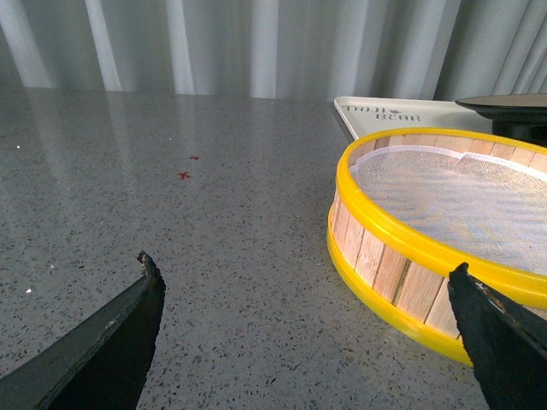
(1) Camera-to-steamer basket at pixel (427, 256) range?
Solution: 6.9 inches
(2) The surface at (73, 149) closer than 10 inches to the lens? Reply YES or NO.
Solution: NO
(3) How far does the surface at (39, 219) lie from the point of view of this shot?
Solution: 11.4 inches
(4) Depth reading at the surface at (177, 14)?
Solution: 22.5 inches
